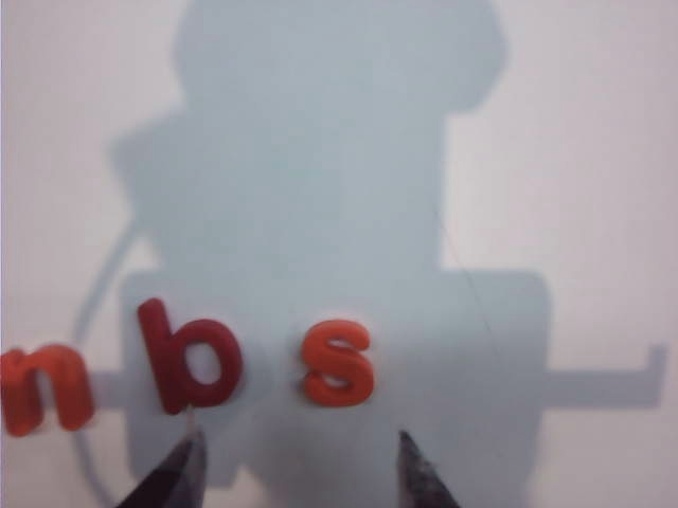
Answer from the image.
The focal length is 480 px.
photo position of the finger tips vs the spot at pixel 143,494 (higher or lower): Higher.
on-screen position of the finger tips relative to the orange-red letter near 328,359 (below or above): Below.
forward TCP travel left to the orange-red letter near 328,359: 0.03 m.
